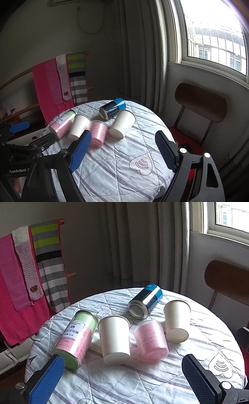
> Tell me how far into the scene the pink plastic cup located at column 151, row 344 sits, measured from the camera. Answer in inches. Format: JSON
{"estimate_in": 10}
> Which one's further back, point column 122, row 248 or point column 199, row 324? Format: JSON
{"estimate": "point column 122, row 248"}
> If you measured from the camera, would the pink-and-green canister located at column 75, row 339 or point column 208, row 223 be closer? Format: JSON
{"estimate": "pink-and-green canister located at column 75, row 339"}
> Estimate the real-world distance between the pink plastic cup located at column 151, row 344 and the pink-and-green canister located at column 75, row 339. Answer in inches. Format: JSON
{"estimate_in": 6}
